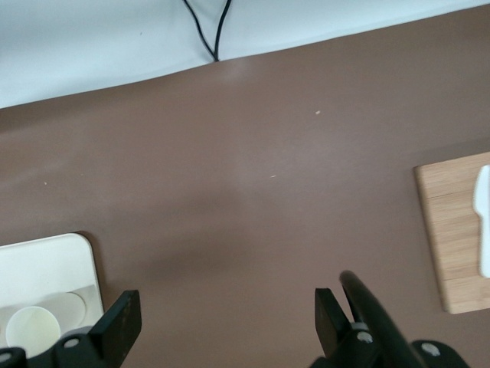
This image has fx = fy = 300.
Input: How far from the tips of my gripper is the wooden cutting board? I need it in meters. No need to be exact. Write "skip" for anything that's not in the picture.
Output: Around 0.45m to the wooden cutting board.
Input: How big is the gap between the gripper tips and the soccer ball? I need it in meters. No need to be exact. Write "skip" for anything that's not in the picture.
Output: skip
